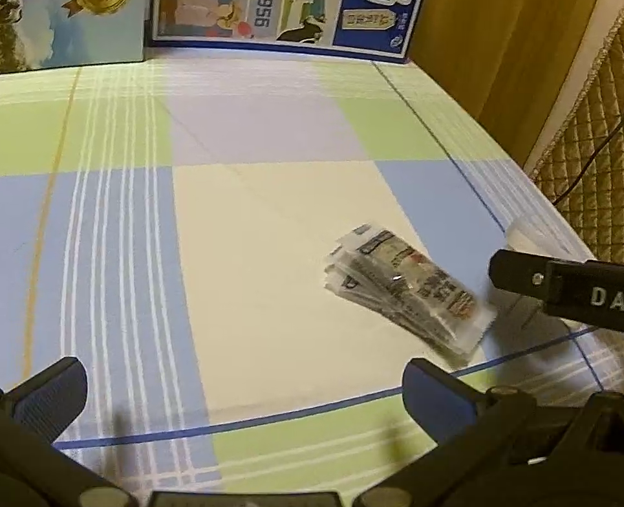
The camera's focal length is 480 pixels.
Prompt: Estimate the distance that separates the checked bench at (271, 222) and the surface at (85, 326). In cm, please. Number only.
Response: 12.3

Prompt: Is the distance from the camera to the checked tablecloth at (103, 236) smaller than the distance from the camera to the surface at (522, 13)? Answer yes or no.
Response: yes

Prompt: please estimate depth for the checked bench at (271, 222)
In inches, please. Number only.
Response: 11.0

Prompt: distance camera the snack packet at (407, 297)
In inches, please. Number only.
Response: 9.2

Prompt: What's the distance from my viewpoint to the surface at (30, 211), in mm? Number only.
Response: 241

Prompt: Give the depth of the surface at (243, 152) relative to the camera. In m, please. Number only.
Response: 0.321

